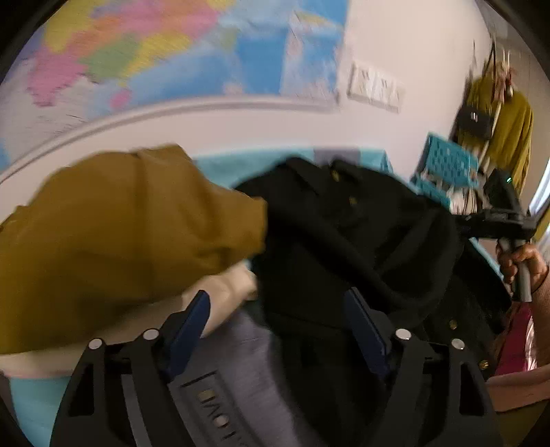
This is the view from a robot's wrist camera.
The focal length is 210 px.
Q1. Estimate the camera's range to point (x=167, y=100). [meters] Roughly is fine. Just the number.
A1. 0.25

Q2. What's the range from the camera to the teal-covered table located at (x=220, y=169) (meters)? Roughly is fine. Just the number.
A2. 0.37

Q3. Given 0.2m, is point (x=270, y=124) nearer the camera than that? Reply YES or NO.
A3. NO

